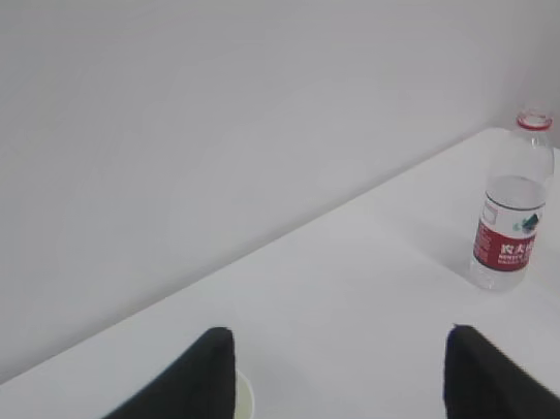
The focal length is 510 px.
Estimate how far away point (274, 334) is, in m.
0.568
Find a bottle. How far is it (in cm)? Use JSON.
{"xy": [522, 165], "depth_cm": 52.5}
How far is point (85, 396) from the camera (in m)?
0.514
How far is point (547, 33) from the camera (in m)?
0.891
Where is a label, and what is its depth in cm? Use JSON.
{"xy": [506, 229], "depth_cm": 55.7}
